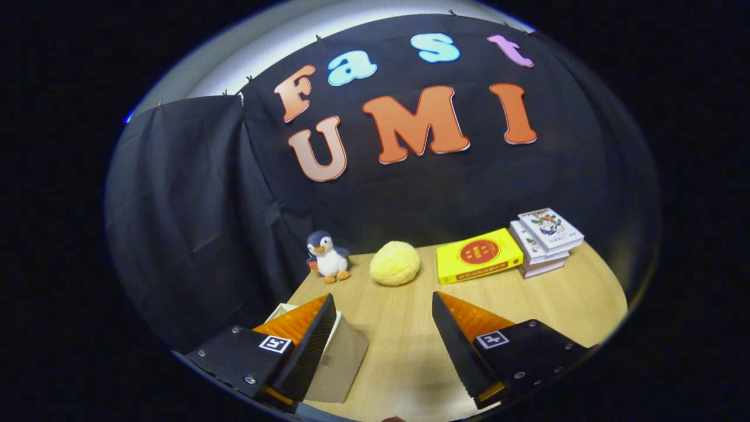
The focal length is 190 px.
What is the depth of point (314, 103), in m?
0.687
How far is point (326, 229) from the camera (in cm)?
98.7
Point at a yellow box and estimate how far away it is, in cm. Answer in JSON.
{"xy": [485, 254], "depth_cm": 51.9}
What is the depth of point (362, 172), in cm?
78.2
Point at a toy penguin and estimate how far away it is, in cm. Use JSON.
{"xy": [329, 257], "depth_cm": 68.2}
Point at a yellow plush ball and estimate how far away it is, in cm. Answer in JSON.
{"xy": [394, 264], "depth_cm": 55.6}
